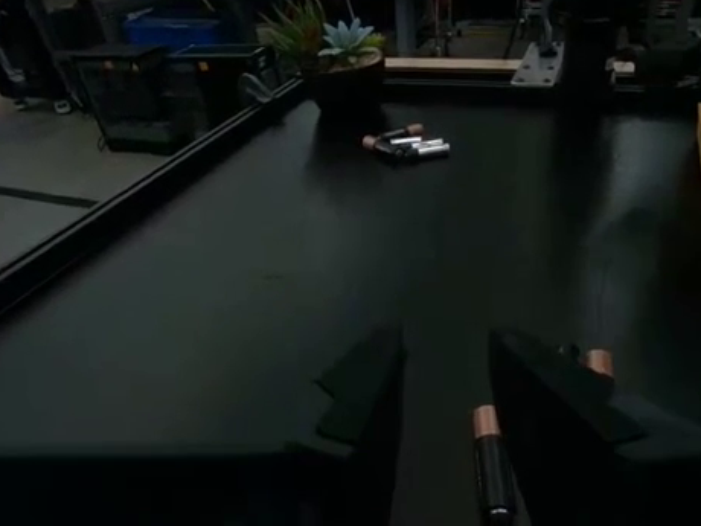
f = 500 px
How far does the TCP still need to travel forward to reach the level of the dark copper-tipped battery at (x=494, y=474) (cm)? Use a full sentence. To be level with the dark copper-tipped battery at (x=494, y=474), the gripper must still advance 7.1 cm.
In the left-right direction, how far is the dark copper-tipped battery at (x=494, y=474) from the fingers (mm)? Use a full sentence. Seen from the wrist camera, the dark copper-tipped battery at (x=494, y=474) is offset from the fingertips by 31 mm right.
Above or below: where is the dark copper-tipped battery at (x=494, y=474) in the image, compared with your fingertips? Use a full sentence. The dark copper-tipped battery at (x=494, y=474) appears below the fingertips in the image.
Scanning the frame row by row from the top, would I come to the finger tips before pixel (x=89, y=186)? No.
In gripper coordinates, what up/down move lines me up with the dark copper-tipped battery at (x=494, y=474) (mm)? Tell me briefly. Move the gripper 106 mm down.
